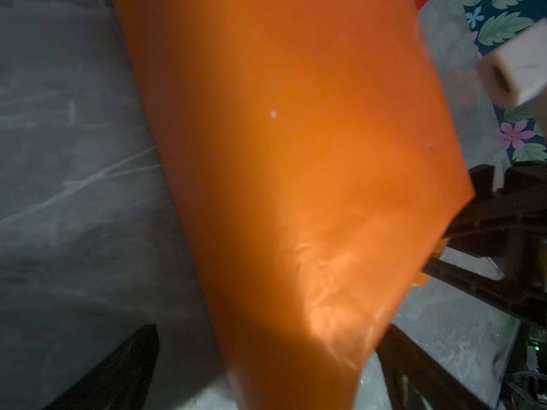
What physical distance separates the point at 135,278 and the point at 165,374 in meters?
0.043

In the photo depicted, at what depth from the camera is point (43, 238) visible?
3.49 inches

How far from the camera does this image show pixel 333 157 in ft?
0.197

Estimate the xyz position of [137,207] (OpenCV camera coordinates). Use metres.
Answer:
(-0.064, 0.001, 0.108)

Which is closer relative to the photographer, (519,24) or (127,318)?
(127,318)

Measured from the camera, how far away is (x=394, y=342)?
0.274 feet

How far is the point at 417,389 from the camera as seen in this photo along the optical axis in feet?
0.233

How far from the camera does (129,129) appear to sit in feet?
0.366

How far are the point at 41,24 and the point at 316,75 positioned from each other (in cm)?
12.6

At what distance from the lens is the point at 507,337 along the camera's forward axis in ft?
1.081

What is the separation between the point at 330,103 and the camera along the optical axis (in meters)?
0.062

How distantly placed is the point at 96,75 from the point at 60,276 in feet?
0.281

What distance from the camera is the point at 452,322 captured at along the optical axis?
25.1 centimetres

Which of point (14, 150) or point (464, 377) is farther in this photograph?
point (464, 377)

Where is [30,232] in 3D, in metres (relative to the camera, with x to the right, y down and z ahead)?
(-0.094, 0.010, 0.087)

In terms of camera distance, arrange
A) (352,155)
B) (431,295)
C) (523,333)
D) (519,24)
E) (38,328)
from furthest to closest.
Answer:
(519,24), (523,333), (431,295), (38,328), (352,155)

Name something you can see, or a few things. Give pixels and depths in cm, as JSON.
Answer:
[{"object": "paper", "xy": [293, 178], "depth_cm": 5.6}]

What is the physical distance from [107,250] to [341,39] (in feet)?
0.381
